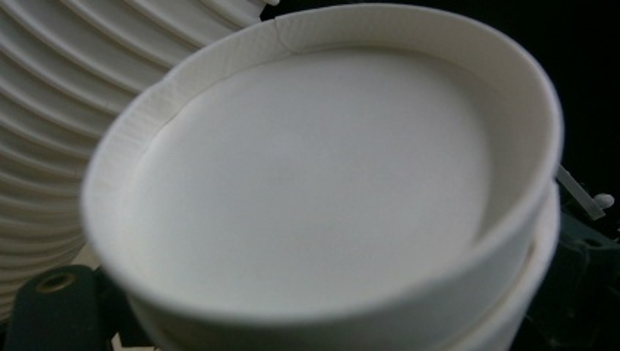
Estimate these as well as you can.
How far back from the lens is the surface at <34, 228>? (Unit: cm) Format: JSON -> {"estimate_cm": 14.8}
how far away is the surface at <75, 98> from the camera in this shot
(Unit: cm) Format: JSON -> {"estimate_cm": 11.4}
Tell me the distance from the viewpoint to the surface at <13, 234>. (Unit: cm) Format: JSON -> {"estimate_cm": 14.6}
